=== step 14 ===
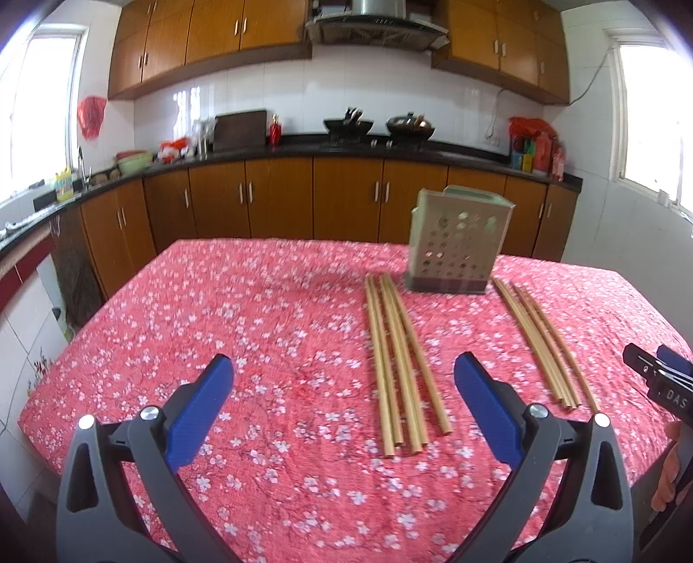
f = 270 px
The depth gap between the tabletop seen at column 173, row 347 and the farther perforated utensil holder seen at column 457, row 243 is eight centimetres.
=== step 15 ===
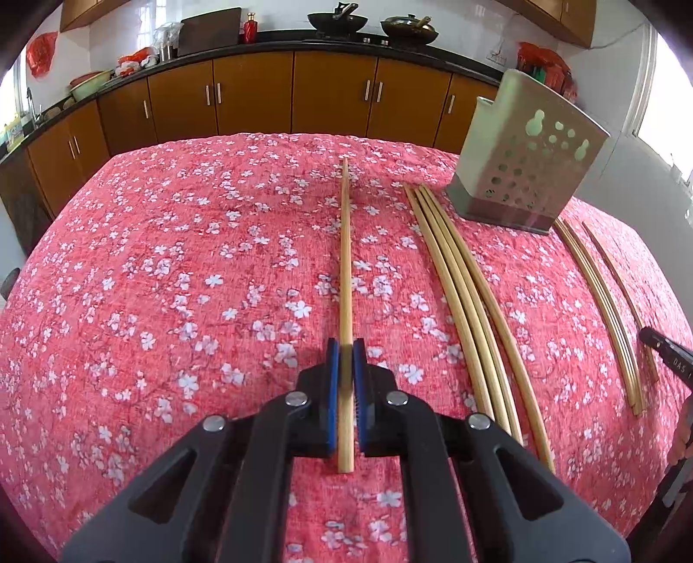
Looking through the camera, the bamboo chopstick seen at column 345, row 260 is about seventeen centimetres away.
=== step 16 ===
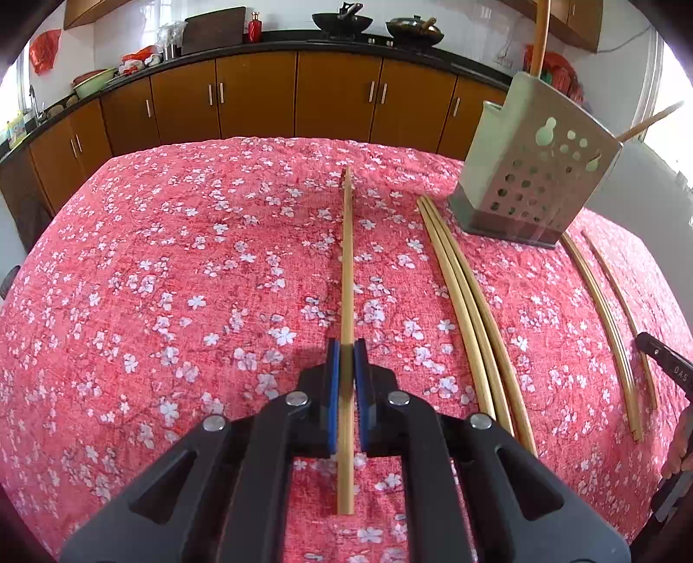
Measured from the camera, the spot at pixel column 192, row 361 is twelve centimetres away.
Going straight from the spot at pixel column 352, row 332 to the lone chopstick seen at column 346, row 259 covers five centimetres.
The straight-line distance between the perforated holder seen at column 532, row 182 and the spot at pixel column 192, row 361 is twenty-six centimetres.
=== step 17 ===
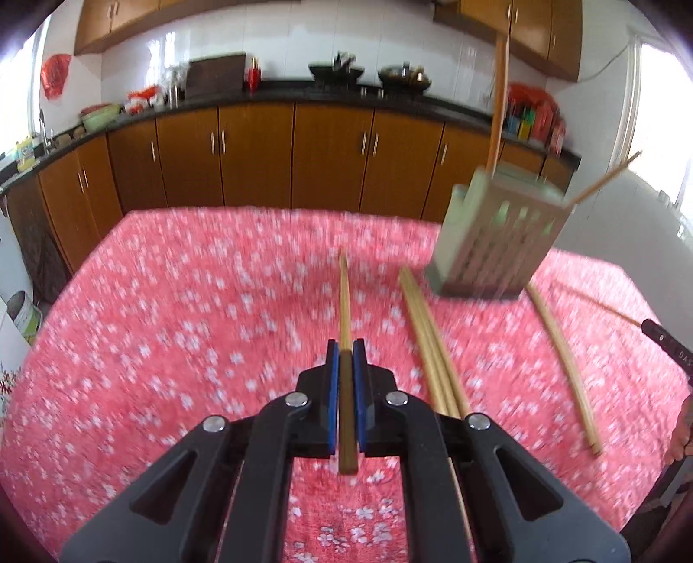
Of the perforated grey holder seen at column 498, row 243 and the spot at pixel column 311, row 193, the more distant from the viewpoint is the spot at pixel column 311, row 193.
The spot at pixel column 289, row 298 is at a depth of twenty-five centimetres.
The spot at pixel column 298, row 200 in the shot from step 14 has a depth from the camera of one hundred forty-one centimetres.
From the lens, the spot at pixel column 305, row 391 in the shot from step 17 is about eight centimetres away.
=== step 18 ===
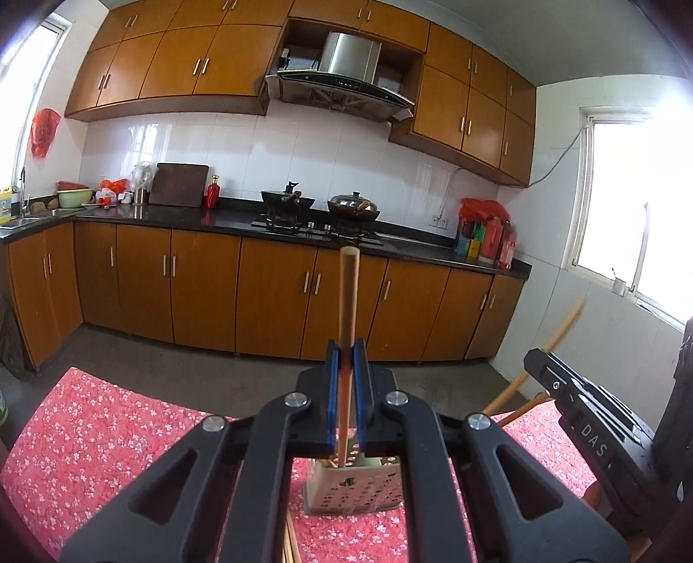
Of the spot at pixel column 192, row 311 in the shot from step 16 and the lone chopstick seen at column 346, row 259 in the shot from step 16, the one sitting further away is the lone chopstick seen at column 346, row 259 in the shot from step 16.
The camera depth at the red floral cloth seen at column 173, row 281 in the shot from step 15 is fourteen centimetres.
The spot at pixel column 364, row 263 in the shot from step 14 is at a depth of forty-four centimetres.
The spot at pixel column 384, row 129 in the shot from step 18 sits one hundred sixty-eight centimetres from the camera.
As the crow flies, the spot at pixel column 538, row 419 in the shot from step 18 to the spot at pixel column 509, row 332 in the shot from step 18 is one hundred fifty-five centimetres.
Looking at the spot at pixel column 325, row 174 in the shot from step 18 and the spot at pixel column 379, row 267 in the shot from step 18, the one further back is the spot at pixel column 325, row 174 in the shot from step 18.
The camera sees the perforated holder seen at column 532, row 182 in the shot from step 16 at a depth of sixteen centimetres.
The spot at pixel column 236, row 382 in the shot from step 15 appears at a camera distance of eleven centimetres.
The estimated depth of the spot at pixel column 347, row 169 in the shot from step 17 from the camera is one hundred twenty-eight centimetres.
